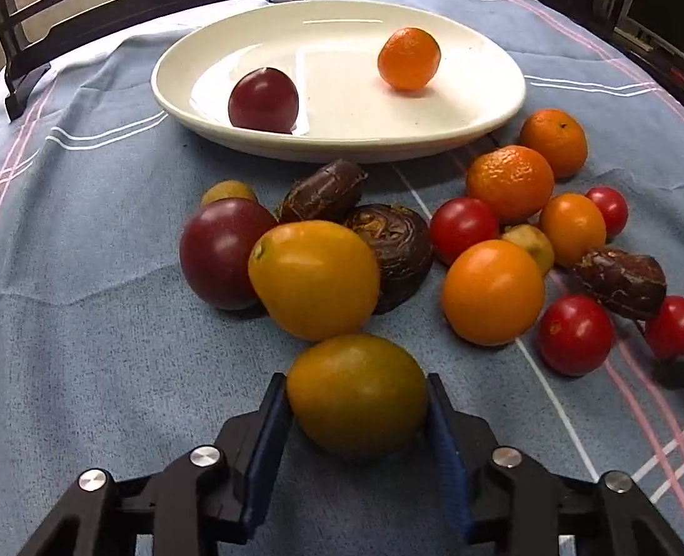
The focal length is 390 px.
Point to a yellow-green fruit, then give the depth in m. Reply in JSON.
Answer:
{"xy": [356, 394], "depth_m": 0.096}

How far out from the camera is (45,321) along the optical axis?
13.5 cm

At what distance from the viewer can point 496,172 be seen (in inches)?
6.17

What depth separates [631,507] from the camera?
0.05 meters

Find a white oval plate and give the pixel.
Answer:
(485, 109)

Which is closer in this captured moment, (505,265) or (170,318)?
(505,265)

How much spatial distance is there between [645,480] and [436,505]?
89mm

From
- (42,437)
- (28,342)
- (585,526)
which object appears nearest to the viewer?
(585,526)

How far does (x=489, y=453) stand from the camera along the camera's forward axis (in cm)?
7.8

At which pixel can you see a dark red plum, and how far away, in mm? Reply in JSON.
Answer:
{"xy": [264, 100], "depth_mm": 177}

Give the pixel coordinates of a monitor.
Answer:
(673,9)

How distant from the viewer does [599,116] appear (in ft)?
0.86

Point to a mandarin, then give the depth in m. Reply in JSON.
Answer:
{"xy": [409, 57], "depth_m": 0.212}

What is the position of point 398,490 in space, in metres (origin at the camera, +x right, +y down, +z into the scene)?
(0.017, 0.067, 0.107)

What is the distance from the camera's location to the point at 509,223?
6.35 inches

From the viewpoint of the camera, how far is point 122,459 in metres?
0.11

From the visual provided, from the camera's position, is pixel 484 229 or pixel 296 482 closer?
pixel 296 482

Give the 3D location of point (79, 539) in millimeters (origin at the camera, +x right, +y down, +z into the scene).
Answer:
(-50, 48, 47)

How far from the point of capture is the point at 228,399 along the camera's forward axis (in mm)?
125

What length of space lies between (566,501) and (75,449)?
0.16 m

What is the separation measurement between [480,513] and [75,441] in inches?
5.41

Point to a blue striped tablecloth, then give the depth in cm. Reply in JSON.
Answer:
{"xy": [47, 316], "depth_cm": 13.7}

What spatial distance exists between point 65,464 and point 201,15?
1.625ft
